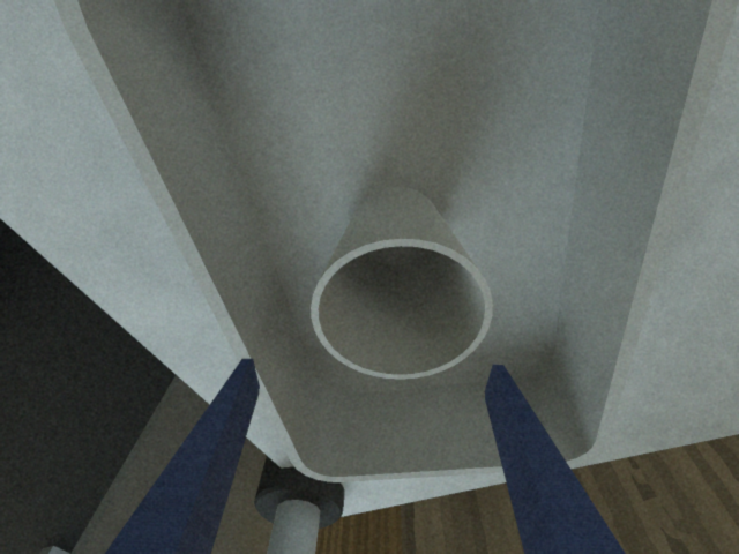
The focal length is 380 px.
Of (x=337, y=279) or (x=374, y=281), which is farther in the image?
(x=374, y=281)

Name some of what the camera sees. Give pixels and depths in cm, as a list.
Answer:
- bin (443,118): 18.4 cm
- cup (400,291): 21.1 cm

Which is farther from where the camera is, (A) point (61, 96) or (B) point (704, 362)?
(B) point (704, 362)

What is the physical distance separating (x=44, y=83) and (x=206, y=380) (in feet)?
0.705

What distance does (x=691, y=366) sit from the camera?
0.909 feet

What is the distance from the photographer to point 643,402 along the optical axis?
11.84 inches

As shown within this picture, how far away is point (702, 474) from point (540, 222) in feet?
1.650

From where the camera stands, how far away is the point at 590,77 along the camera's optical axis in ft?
0.562

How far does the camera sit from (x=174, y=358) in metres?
0.289

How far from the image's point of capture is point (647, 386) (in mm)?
290

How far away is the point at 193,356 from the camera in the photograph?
0.943 feet

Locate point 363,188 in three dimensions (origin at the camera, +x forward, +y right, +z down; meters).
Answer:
(0.206, -0.003, -0.048)

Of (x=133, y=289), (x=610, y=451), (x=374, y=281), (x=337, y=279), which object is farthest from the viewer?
(x=610, y=451)

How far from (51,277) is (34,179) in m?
1.294

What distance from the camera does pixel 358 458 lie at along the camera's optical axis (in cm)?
25.5

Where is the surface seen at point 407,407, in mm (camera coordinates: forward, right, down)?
(282, 28, 98)

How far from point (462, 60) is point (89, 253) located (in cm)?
24.3

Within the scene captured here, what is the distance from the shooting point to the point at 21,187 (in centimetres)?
21.5
